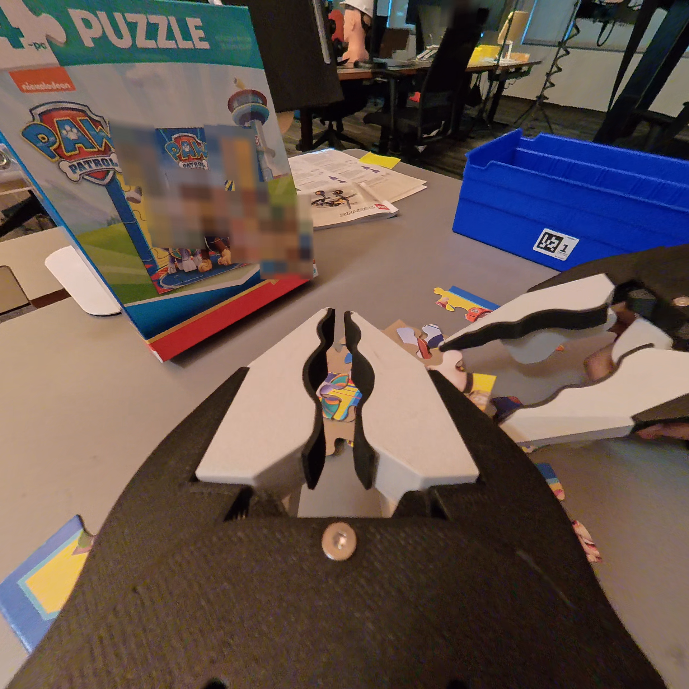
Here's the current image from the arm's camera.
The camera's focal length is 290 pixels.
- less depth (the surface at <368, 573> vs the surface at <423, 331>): The surface at <368, 573>
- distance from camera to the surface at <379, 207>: 46.2 cm
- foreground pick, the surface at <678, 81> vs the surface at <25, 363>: The surface at <25, 363>
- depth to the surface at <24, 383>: 23.4 cm
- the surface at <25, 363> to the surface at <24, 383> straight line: 2.4 cm
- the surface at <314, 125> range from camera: 290.8 cm
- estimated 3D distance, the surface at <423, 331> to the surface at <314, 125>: 343.2 cm
